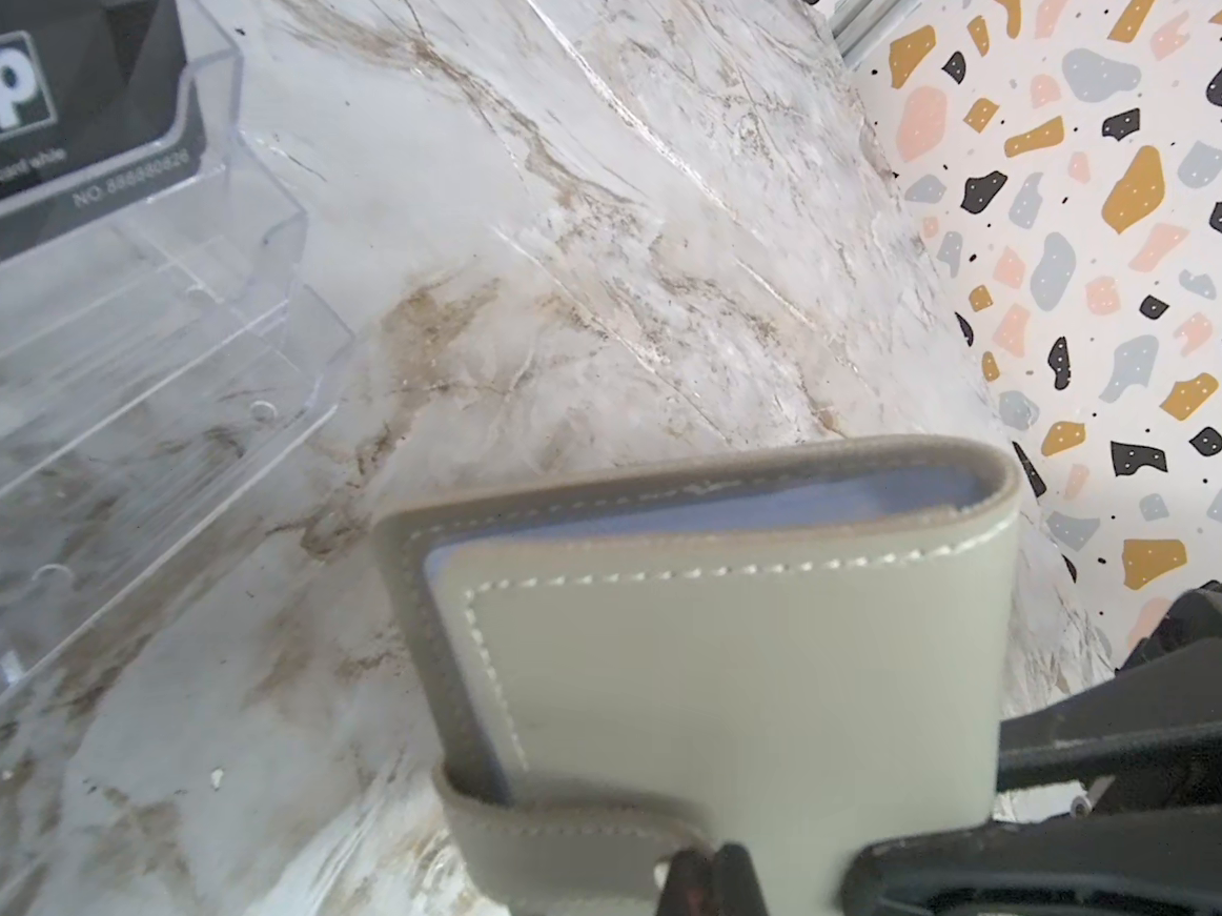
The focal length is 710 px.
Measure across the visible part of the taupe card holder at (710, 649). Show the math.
Physical size ≈ 7.8 cm
Edge pixels: (435, 773), (999, 717)
Size in pixels = √((999 - 435)² + (773 - 717)²) = 567 px
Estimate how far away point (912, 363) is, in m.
0.521
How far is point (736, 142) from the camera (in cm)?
45.8
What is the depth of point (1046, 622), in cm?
52.5
